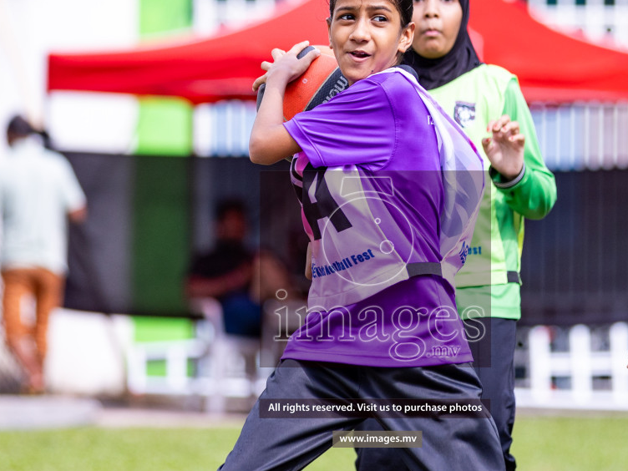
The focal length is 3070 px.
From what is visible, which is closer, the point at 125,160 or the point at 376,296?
the point at 376,296

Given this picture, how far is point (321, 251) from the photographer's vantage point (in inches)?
291

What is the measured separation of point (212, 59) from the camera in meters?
22.2

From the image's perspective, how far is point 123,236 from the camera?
79.9 ft

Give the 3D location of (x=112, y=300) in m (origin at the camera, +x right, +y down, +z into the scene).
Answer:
(-1.59, 0.51, 24.27)

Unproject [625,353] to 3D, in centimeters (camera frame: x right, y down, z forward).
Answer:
(264, 100, 2587)

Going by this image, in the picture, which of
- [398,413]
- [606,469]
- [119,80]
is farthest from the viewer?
[119,80]

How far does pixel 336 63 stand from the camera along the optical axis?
745cm

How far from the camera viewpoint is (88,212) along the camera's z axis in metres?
24.3

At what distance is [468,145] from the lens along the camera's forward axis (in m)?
7.70

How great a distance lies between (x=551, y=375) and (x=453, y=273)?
60.6 ft

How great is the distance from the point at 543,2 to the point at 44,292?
9548 mm

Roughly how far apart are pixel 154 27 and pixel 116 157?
7308mm

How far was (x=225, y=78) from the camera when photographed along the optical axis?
22.3m

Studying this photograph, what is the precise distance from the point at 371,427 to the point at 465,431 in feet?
0.97

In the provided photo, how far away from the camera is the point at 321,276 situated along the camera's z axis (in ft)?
24.1

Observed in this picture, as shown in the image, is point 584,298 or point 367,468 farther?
point 584,298

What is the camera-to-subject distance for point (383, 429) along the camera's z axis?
7255mm

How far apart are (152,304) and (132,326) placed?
494 centimetres

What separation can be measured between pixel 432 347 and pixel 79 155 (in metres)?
17.4

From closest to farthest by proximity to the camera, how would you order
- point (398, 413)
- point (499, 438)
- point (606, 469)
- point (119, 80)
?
point (398, 413) → point (499, 438) → point (606, 469) → point (119, 80)

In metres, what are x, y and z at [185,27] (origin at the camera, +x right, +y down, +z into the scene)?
(-1.30, -2.11, 31.23)

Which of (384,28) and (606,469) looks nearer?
(384,28)
